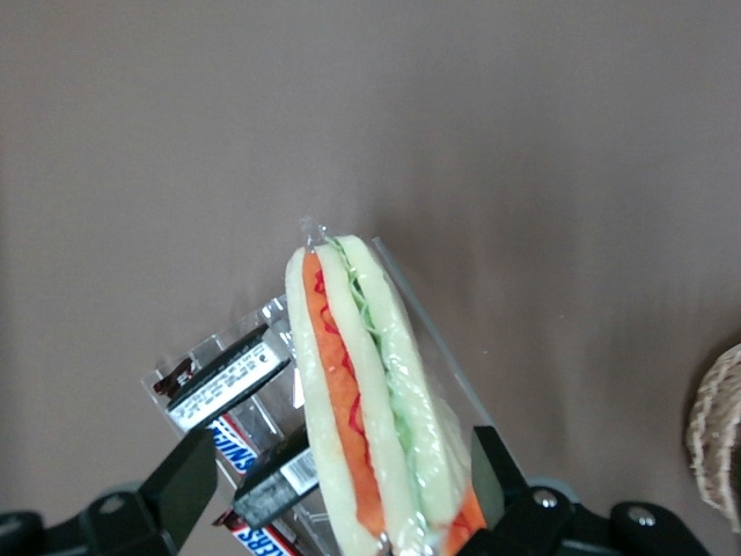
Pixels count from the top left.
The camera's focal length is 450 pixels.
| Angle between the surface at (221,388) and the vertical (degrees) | 87 |
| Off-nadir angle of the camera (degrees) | 6 |
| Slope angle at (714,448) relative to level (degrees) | 84 |
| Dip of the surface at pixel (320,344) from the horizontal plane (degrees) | 44 |
